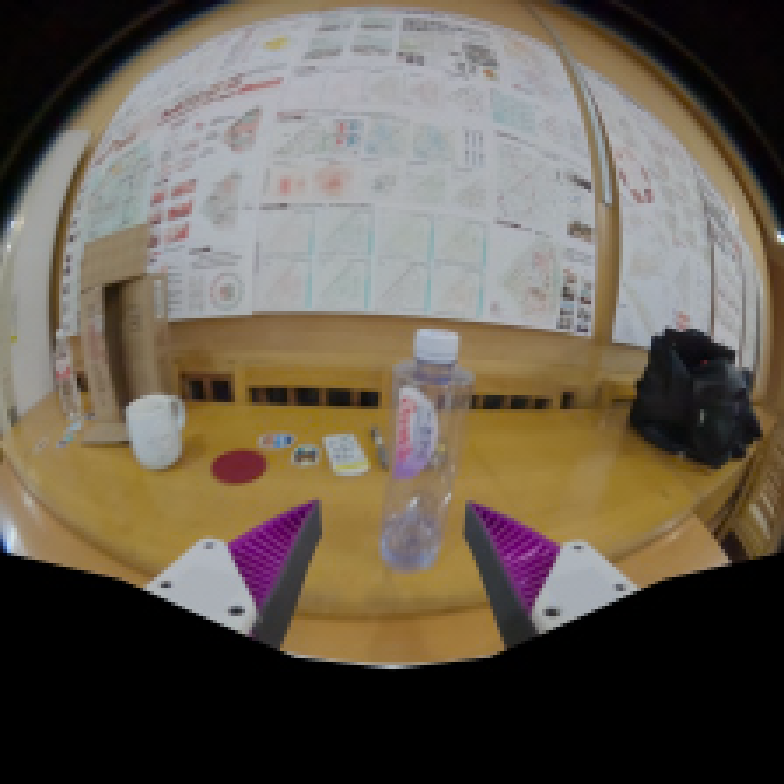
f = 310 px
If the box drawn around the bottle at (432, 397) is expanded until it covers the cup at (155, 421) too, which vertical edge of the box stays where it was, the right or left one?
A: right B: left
A
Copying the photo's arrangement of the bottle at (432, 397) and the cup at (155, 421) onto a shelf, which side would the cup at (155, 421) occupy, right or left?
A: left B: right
A
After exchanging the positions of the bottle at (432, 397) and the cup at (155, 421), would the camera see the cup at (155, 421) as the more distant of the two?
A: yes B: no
B
